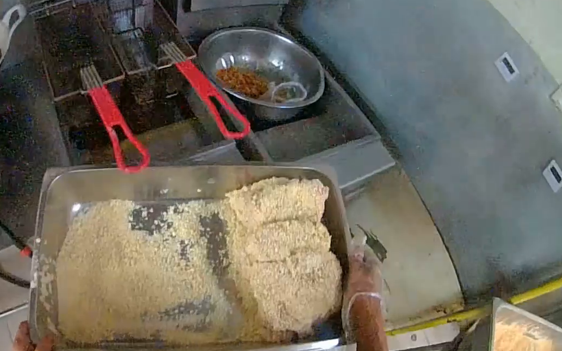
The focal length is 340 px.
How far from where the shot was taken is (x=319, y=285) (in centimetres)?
49.5

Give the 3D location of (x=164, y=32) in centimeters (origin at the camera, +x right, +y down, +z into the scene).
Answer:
(-30.3, -41.7, 85.3)

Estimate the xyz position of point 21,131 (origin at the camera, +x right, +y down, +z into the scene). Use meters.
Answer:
(-0.619, -0.136, 0.635)

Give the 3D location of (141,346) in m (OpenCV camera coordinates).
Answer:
(-0.215, 0.274, 0.451)

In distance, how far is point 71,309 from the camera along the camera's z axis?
43.6 centimetres

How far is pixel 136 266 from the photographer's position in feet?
1.712

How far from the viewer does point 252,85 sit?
1061mm

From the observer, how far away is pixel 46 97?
2.194 feet

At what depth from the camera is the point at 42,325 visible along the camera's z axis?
35.9cm

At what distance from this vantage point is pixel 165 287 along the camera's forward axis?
1.722 feet

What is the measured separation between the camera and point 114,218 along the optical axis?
552 mm

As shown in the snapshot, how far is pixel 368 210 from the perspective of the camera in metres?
1.255

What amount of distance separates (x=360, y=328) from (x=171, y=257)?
1.133 feet
